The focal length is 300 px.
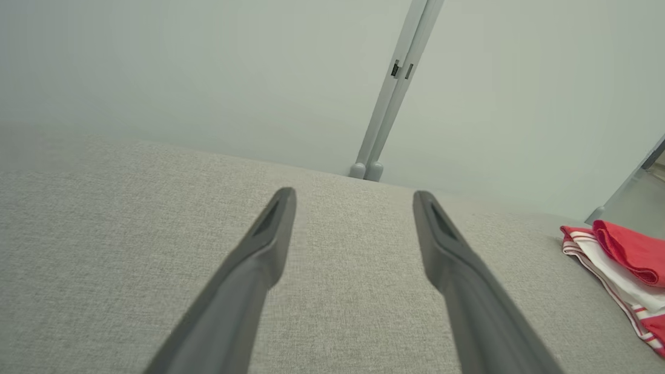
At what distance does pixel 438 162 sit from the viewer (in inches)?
31.35

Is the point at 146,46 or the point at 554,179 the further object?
the point at 554,179

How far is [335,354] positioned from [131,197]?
0.727 ft

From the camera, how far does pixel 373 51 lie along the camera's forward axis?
23.58 inches

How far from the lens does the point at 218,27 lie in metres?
0.54

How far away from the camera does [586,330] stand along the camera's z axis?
0.917ft

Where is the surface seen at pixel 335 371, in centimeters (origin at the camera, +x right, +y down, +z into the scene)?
(0.2, 11.9, 19.0)

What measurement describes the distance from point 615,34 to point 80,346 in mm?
1087

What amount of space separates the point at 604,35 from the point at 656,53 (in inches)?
8.23

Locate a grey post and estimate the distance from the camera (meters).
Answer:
(390, 84), 0.649 meters

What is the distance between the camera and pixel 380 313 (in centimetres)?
23.4

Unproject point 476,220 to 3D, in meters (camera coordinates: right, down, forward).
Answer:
(0.204, 0.047, 0.412)

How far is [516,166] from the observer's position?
0.85 metres

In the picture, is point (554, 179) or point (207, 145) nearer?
point (207, 145)

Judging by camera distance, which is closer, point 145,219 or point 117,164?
point 145,219

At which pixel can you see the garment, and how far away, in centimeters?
(642, 277), 32.0 centimeters

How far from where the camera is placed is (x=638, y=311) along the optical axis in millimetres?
306

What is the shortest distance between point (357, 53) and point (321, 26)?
0.288 feet

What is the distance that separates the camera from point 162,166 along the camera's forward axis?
1.059 feet
